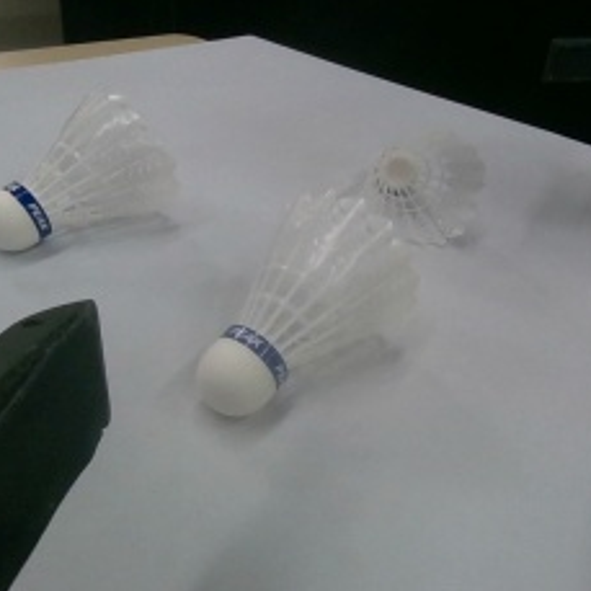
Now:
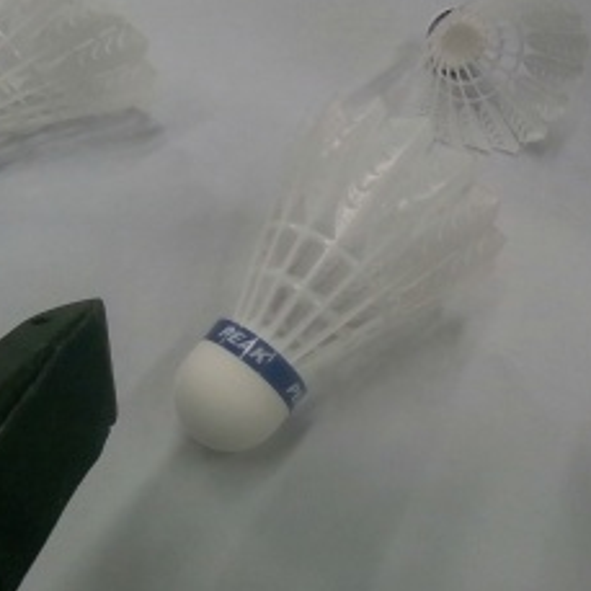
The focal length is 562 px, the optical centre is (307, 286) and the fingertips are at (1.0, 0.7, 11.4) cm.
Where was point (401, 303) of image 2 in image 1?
[351, 316]
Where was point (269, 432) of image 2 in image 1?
[264, 400]
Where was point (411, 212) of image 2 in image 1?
[355, 255]
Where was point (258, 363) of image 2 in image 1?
[256, 348]
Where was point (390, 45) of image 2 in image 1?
[350, 173]
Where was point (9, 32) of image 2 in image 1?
[84, 155]
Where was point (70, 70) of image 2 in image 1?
[122, 181]
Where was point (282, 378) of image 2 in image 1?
[273, 359]
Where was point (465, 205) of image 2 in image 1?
[389, 250]
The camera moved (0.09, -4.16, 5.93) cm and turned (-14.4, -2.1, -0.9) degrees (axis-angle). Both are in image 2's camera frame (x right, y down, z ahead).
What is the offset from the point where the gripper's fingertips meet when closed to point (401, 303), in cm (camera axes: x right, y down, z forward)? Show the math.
Match in image 1: (351, 316)
Lens distortion: small
With the camera's turn undone = (351, 316) rotated by (14.4, 2.1, 0.9) degrees = (374, 174)
Disparity in y = 174 - 303 = -129 px
Pixels from centre = 174 - 286 = -112 px
Depth = (focal length * move down - pixels from centre * move ahead) / disparity = (562 * (-4.16) - (-112) * 5.93) / (-129) = (-2337.92 - (-664.16)) / (-129) = -1673.76 / (-129) = 13.0 cm
Right of the camera = (x - centre x) * depth / focal length = (401 - 307) * 13.0 / 562 = 2.2 cm
Down from the camera = (y - centre y) * depth / focal length = (303 - 286) * 13.0 / 562 = 0.4 cm
Offset = (right, down, depth) - fingertips = (2.2, 0.4, 13.0) - (1.0, 0.7, 11.4) = (1.2, -0.3, 1.6) cm
Between the fingers? no
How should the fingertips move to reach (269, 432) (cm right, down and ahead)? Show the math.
Match in image 1: (264, 400)
Lens distortion: small
With the camera's turn undone = (264, 400) rotated by (14.4, 2.1, 0.9) degrees = (285, 257)
Disparity in y = 257 - 432 = -175 px
Pixels from centre = 257 - 286 = -29 px
Depth = (focal length * move down - pixels from centre * move ahead) / disparity = (562 * (-4.16) - (-29) * 5.93) / (-175) = (-2337.92 - (-171.97)) / (-175) = -2165.95 / (-175) = 12.4 cm
Right of the camera = (x - centre x) * depth / focal length = (269 - 307) * 12.4 / 562 = -0.8 cm
Down from the camera = (y - centre y) * depth / focal length = (432 - 286) * 12.4 / 562 = 3.2 cm
Offset = (right, down, depth) - fingertips = (-0.8, 3.2, 12.4) - (1.0, 0.7, 11.4) = (-1.8, 2.5, 1.0) cm
Between the fingers? no
